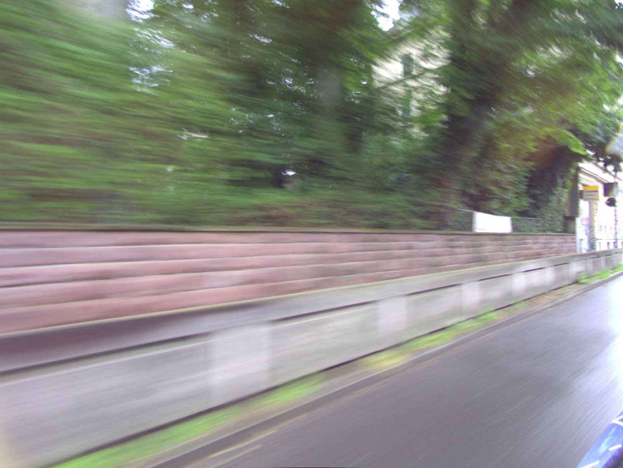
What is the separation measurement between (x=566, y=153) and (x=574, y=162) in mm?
1359

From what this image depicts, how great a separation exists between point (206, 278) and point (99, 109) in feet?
7.63

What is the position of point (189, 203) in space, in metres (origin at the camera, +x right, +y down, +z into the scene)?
(-1.74, -0.42, 5.51)

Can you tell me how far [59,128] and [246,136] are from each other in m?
2.92

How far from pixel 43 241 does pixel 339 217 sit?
5147mm

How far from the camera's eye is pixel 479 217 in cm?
1165

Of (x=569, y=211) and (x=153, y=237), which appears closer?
(x=153, y=237)

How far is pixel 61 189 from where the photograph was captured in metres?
4.99

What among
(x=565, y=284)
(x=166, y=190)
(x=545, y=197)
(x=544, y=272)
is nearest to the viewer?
(x=166, y=190)

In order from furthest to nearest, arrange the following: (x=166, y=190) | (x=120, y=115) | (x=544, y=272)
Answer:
1. (x=544, y=272)
2. (x=166, y=190)
3. (x=120, y=115)

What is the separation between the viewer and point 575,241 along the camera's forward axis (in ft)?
58.4

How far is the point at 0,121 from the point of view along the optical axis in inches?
158

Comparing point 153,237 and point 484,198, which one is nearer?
point 153,237

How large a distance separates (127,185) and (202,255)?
1.25 meters

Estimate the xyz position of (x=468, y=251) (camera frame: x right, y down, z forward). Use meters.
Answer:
(4.23, 0.46, 10.38)

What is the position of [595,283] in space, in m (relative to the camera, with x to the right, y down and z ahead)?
(7.88, 1.33, 10.68)

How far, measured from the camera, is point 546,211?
642 inches

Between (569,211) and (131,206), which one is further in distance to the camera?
(569,211)

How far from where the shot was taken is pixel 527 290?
7.78 meters

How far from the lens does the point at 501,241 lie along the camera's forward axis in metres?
11.9

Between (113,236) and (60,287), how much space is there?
0.70 m

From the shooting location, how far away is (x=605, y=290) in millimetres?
10017

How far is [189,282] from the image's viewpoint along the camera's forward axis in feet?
16.1
